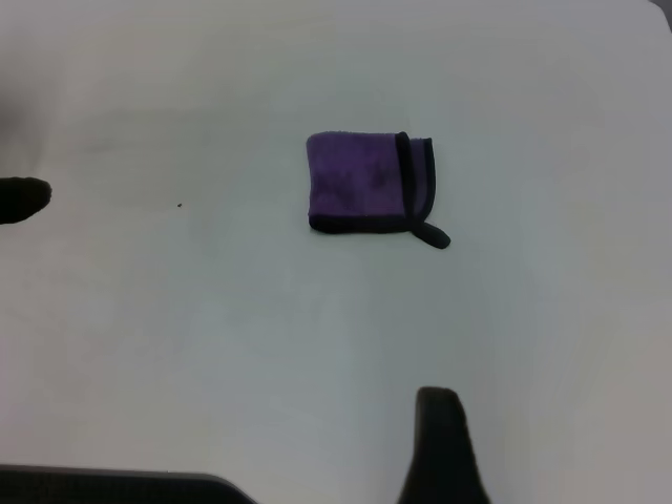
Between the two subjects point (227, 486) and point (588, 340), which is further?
point (588, 340)

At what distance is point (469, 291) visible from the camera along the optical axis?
0.541m

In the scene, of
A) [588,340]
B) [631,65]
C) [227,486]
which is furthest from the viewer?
[631,65]

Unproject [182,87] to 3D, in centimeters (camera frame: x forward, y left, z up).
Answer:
(68.2, 15.7, 18.1)

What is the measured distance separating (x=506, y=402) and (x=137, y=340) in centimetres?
29.6

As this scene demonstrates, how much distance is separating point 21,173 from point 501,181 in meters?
0.458

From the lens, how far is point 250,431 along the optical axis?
47.9cm

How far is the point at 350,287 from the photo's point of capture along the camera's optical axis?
1.789ft

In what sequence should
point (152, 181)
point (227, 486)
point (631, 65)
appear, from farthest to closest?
point (631, 65)
point (152, 181)
point (227, 486)

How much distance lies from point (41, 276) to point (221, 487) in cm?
24.6

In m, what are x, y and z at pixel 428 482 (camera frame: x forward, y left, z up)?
(0.091, -0.014, -0.032)

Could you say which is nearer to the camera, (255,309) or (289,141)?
(255,309)

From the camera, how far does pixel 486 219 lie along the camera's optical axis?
22.94 inches

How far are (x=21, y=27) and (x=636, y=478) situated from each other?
76.3 cm

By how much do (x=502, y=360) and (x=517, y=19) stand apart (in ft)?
1.407

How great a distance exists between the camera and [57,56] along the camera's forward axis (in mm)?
710

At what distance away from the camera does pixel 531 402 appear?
0.488 metres

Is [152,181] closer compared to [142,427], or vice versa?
[142,427]

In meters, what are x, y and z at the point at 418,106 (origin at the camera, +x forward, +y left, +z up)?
(0.662, -0.091, 0.156)

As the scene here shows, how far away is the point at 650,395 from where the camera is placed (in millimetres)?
491

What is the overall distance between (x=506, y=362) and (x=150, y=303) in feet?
0.968

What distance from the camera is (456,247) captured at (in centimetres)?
56.6

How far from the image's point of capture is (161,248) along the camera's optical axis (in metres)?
0.569
